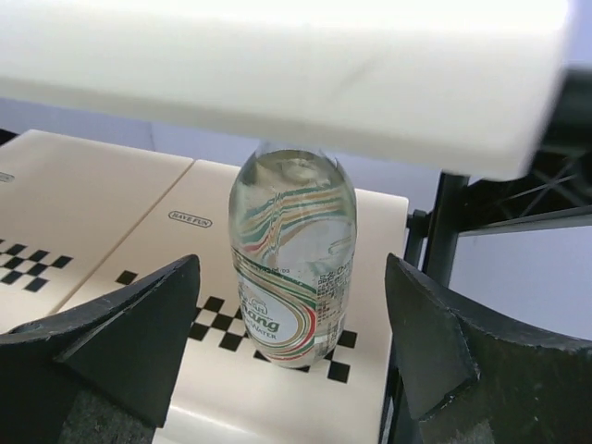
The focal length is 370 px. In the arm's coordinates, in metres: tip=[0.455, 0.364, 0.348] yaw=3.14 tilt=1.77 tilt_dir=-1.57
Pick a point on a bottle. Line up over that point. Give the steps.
Bottle: at (292, 224)
Going straight down, the gripper lands at: (293, 388)
Error right in the picture: about 0.001 m
Error up in the picture: about 0.016 m
Picture right, in the arm's axes = (cos(yaw), sin(yaw)) = (cos(3.14), sin(3.14)) = (-1.000, 0.002)
Picture up, in the arm's axes = (-sin(yaw), cos(yaw)) = (-0.002, -1.000)
Move = error right * picture right + error up * picture up = 0.001 * (-1.000, 0.002) + 0.016 * (-0.002, -1.000) = (-0.001, -0.016) m
Goal = tip + move = (0.455, 0.364) + (-0.001, -0.016) = (0.454, 0.348) m
Distance to move = sqrt((-0.001)^2 + (-0.016)^2) = 0.016 m
Already lined up (within 0.02 m)? 0.016 < 0.02, so yes
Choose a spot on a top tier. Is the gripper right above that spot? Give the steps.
Top tier: at (445, 85)
Going straight down, the gripper lands at: (293, 388)
Error right in the picture: about 0.026 m
Error up in the picture: about -0.052 m, ignoring height (the point only appears above the landing spot because of the viewpoint)
Picture right, in the arm's axes = (cos(yaw), sin(yaw)) = (cos(3.14), sin(3.14)) = (-1.000, 0.002)
Picture up, in the arm's axes = (-sin(yaw), cos(yaw)) = (-0.002, -1.000)
Move = error right * picture right + error up * picture up = 0.026 * (-1.000, 0.002) + (-0.052) * (-0.002, -1.000) = (-0.026, 0.052) m
Goal = tip + move = (0.455, 0.364) + (-0.026, 0.052) = (0.429, 0.416) m
Distance to move = sqrt((-0.026)^2 + 0.052^2) = 0.058 m
Lined up (within 0.02 m)? 0.058 >= 0.02, so no
